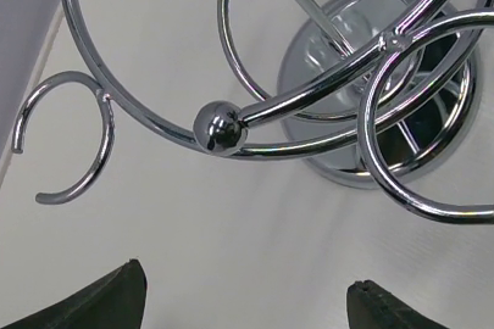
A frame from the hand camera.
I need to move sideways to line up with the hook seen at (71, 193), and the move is 2 inches left.
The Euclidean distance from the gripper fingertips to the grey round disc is 9 inches.
